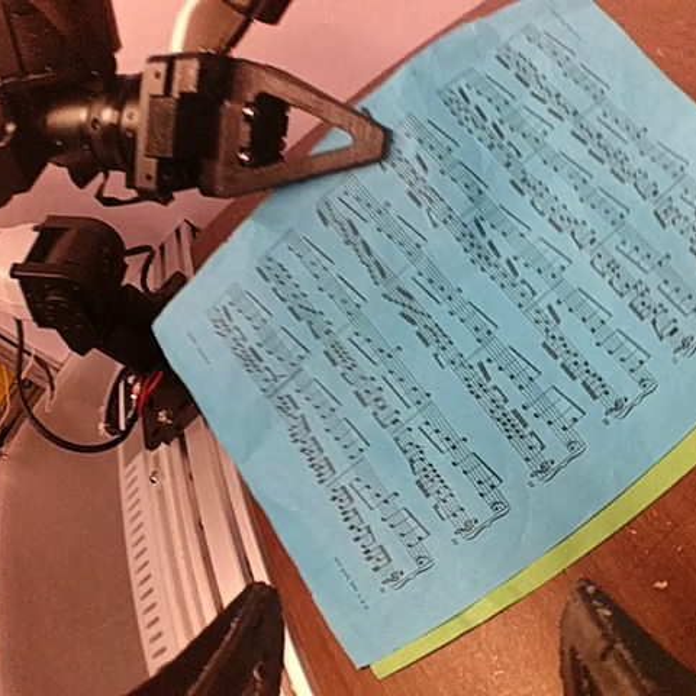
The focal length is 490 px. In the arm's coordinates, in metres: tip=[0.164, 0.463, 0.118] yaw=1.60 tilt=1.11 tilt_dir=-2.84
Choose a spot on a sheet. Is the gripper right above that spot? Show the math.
Sheet: at (454, 340)
Where the gripper would land: (548, 622)
Error right in the image: about -0.018 m
Error up in the image: about 0.121 m
Image right, in the arm's axes = (cos(yaw), sin(yaw)) = (cos(1.60), sin(1.60)) = (-0.029, 1.000)
Image up, in the arm's axes = (-sin(yaw), cos(yaw)) = (-1.000, -0.029)
Move = error right * image right + error up * image up = -0.018 * (-0.029, 1.000) + 0.121 * (-1.000, -0.029) = (-0.120, -0.022) m
New position = tip + move = (0.164, 0.463) + (-0.120, -0.022) = (0.044, 0.441) m
Length of the move = sqrt((-0.120)^2 + (-0.022)^2) = 0.122 m
Lined up (within 0.02 m)? 0.122 >= 0.02, so no
